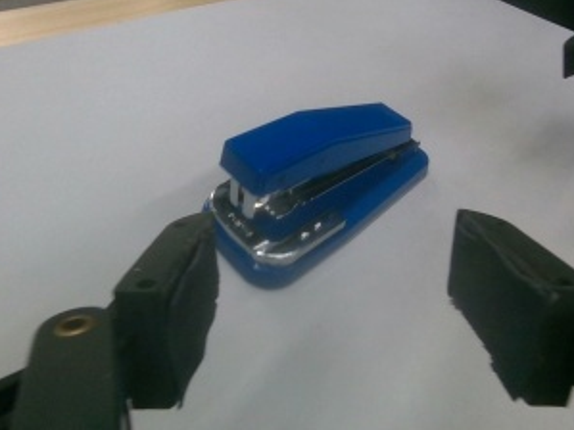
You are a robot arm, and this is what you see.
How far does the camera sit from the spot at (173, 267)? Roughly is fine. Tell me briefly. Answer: Roughly 3 inches.
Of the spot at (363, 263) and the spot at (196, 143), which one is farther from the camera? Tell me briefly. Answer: The spot at (196, 143) lies farther out.
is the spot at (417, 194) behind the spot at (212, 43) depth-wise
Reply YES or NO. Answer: NO
